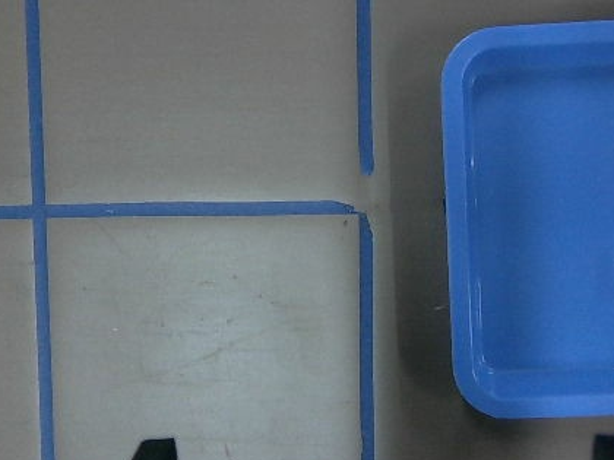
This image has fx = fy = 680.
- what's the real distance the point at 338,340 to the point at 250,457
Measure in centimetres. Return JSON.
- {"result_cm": 11.1}
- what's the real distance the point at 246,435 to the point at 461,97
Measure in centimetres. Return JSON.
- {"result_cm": 29.2}
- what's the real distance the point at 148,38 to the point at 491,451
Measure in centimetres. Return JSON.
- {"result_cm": 39.3}
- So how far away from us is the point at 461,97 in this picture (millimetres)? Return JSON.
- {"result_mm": 446}
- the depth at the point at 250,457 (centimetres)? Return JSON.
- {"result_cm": 51.6}
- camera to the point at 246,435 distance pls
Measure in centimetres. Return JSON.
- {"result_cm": 51.5}
